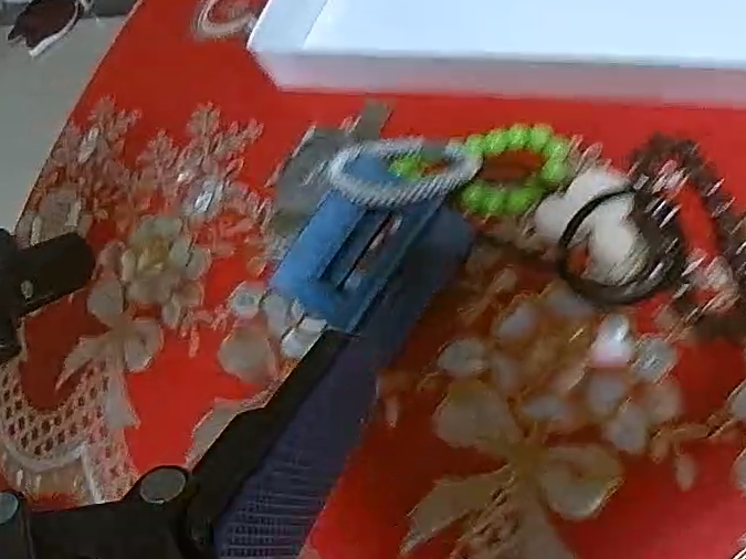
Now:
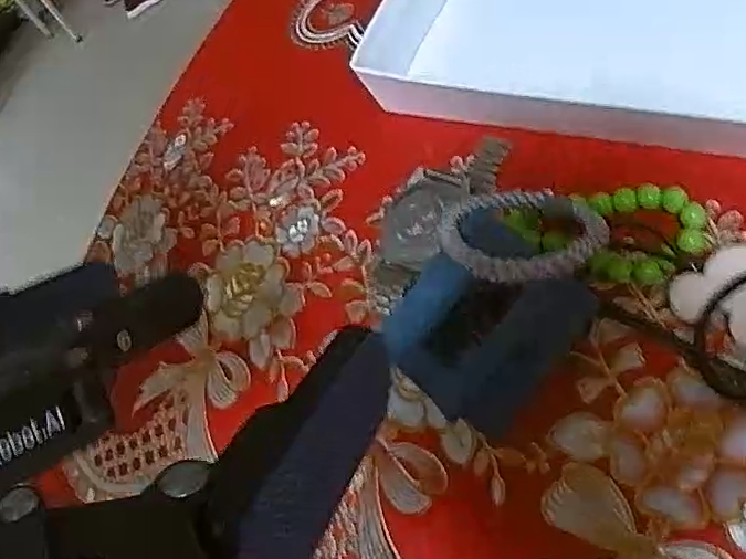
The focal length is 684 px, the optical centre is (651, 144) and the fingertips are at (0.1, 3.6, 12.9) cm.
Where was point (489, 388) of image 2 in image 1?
[375, 310]
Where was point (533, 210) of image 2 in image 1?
[413, 153]
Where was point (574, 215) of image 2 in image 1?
[448, 155]
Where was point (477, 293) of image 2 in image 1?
[363, 229]
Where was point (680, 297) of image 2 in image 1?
[545, 219]
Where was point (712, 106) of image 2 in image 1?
[572, 51]
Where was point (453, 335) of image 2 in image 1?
[342, 269]
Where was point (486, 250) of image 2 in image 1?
[370, 186]
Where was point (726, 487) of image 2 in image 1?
[600, 389]
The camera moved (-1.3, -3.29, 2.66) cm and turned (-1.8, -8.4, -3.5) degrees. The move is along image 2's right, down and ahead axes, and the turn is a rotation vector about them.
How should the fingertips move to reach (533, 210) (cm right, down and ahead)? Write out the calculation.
In image 1: (413, 153)
Lens distortion: small
With the camera's turn undone = (413, 153) rotated by (1.8, 8.4, 3.5) degrees = (521, 121)
Shift in y = 121 - 210 = -89 px
Pixels from centre = 121 - 144 = -23 px
Depth = (focal length * move down - pixels from centre * move ahead) / shift = (684 * (-3.29) - (-23) * 2.66) / (-89) = (-2250.36 - (-61.18)) / (-89) = -2189.18 / (-89) = 24.6 cm
Right of the camera = (x - centre x) * depth / focal length = (533 - 651) * 24.6 / 684 = -4.2 cm
Down from the camera = (y - centre y) * depth / focal length = (210 - 144) * 24.6 / 684 = 2.4 cm
Offset = (right, down, depth) - fingertips = (-4.2, 2.4, 24.6) - (0.1, 3.6, 12.9) = (-4.3, -1.2, 11.7) cm
Would closing now pinch that exact spot? no
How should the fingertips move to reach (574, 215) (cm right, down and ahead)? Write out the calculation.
In image 1: (448, 155)
Lens distortion: small
With the camera's turn undone = (448, 155) rotated by (1.8, 8.4, 3.5) degrees = (554, 124)
Shift in y = 124 - 215 = -91 px
Pixels from centre = 124 - 144 = -20 px
Depth = (focal length * move down - pixels from centre * move ahead) / shift = (684 * (-3.29) - (-20) * 2.66) / (-91) = (-2250.36 - (-53.2)) / (-91) = -2197.16 / (-91) = 24.1 cm
Right of the camera = (x - centre x) * depth / focal length = (574 - 651) * 24.1 / 684 = -2.7 cm
Down from the camera = (y - centre y) * depth / focal length = (215 - 144) * 24.1 / 684 = 2.5 cm
Offset = (right, down, depth) - fingertips = (-2.7, 2.5, 24.1) - (0.1, 3.6, 12.9) = (-2.8, -1.1, 11.2) cm
Would closing now pinch that exact spot? no
